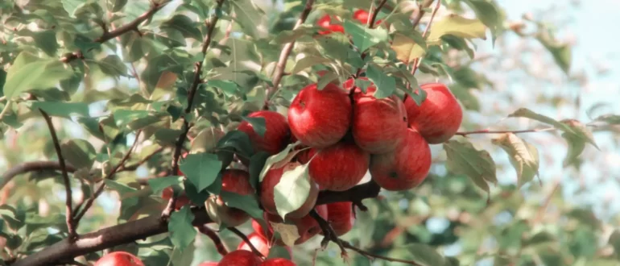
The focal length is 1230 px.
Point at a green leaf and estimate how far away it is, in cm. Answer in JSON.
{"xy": [61, 108], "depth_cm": 121.3}
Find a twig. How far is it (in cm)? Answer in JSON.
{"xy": [64, 177], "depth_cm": 140.9}
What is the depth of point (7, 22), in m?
1.541
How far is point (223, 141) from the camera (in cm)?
140.5
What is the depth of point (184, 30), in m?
1.507
